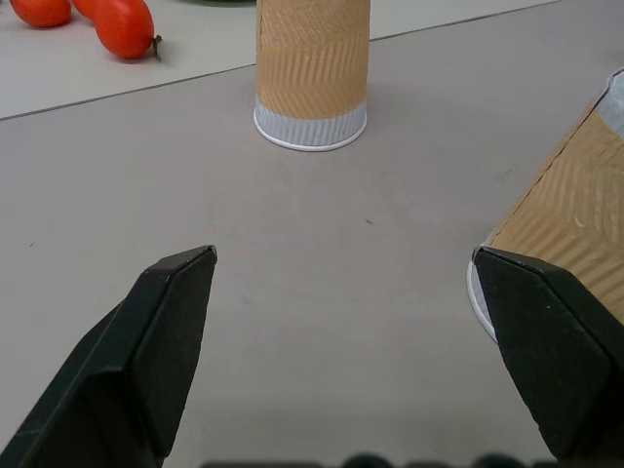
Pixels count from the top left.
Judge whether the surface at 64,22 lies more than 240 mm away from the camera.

yes

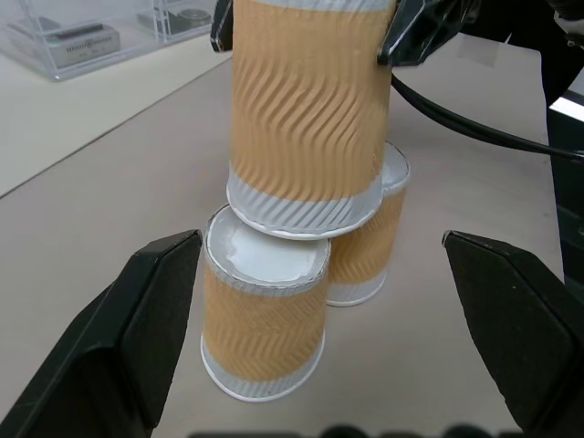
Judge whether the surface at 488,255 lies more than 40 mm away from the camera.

yes

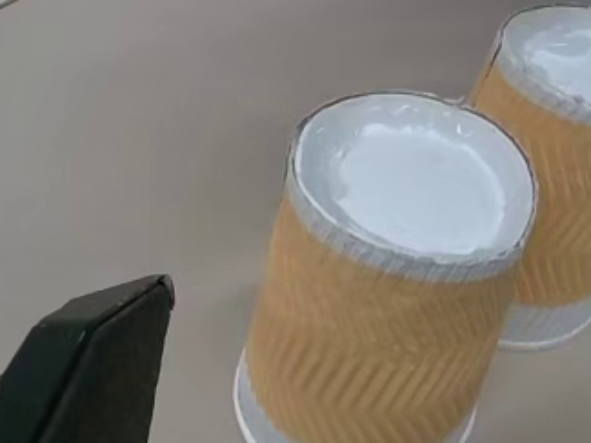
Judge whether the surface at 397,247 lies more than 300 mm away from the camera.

no

